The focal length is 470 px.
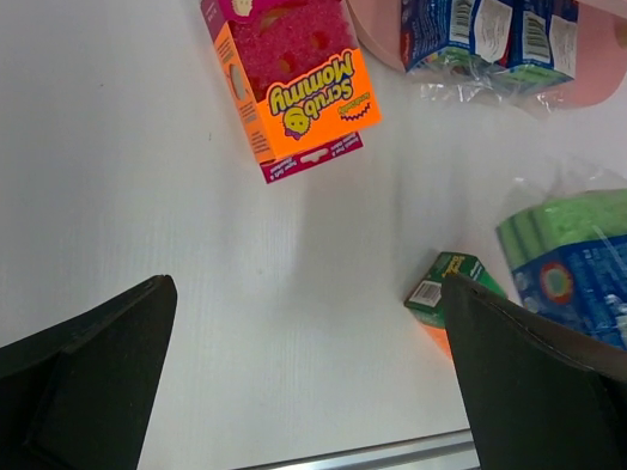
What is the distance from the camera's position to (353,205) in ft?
1.404

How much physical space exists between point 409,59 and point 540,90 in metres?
0.129

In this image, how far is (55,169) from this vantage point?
1.054ft

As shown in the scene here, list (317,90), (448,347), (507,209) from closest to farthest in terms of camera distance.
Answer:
(317,90)
(448,347)
(507,209)

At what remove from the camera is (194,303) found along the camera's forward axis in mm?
369

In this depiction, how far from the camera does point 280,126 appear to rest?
350 mm

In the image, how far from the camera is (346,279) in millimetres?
428

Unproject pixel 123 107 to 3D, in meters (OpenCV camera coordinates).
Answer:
(-0.140, -0.094, 0.339)

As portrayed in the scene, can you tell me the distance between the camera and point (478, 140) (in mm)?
490

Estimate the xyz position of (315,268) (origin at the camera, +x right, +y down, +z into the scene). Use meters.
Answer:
(0.001, 0.029, 0.414)

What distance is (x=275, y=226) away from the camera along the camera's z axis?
396 millimetres

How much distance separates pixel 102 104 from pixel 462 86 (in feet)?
0.917

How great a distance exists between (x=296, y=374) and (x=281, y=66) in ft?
0.843

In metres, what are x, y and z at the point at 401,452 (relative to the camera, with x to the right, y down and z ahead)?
(0.087, 0.215, 0.464)

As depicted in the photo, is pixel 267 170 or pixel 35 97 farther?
pixel 267 170

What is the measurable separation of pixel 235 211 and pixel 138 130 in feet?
0.314

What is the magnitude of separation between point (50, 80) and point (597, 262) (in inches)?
14.53

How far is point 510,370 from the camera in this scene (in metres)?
0.100

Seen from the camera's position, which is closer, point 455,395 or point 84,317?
point 84,317

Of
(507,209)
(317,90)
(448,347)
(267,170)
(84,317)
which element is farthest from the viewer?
(507,209)

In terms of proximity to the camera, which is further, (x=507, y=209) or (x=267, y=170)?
(x=507, y=209)

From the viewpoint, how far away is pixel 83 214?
0.330 m

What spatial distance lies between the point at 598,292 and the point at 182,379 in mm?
294
